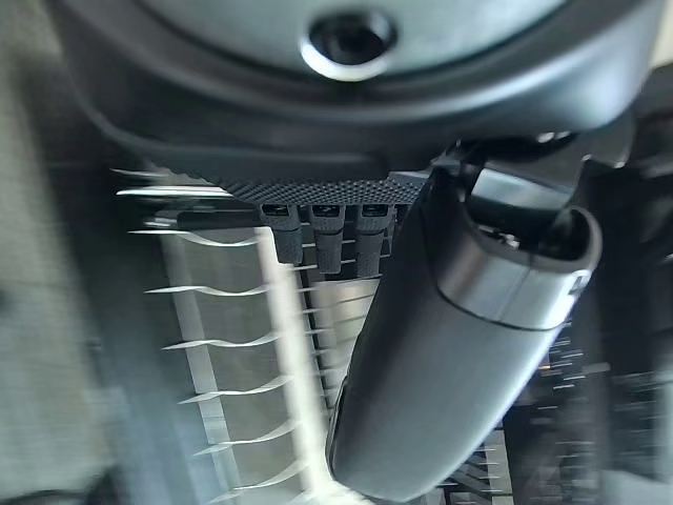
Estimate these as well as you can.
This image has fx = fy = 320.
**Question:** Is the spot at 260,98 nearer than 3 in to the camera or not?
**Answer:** yes

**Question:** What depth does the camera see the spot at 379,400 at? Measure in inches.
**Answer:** 2.9 in

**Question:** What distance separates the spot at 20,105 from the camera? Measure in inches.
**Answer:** 7.5 in

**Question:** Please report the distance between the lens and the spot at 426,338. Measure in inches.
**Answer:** 2.5 in

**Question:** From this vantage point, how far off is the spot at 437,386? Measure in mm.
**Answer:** 68 mm

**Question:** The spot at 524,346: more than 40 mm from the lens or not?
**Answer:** yes

